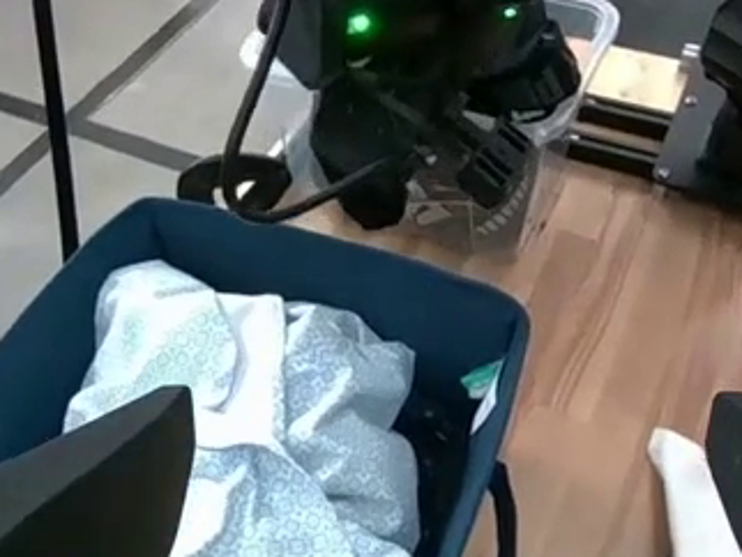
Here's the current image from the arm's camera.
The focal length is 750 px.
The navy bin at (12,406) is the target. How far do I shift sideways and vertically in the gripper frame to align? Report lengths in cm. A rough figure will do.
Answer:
left by 23 centimetres and down by 15 centimetres
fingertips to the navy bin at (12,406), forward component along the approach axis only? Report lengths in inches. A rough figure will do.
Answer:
~12 inches
